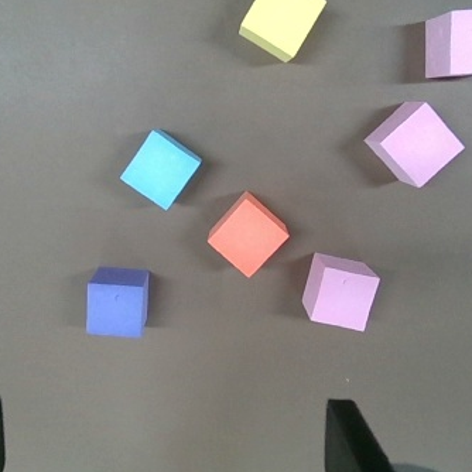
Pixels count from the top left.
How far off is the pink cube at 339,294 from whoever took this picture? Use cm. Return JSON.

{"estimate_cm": 58.3}

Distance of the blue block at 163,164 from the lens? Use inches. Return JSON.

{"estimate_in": 22.1}

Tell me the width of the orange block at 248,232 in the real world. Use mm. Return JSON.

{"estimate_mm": 64}

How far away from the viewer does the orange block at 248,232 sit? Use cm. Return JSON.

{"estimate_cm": 57.0}

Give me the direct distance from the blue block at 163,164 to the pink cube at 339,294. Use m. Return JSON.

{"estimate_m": 0.232}

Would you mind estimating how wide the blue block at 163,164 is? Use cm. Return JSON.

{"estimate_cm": 5.8}

